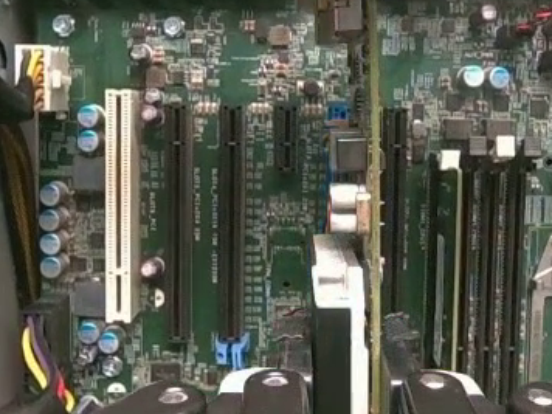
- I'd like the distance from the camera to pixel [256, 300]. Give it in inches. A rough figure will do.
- 10in
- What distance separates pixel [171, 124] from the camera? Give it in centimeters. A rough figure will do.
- 23cm
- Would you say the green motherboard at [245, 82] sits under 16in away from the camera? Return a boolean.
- True
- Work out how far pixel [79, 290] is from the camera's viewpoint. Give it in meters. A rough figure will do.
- 0.24m
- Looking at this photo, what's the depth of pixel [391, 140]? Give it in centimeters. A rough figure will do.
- 23cm
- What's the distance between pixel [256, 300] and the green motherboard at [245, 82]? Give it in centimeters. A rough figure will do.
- 8cm
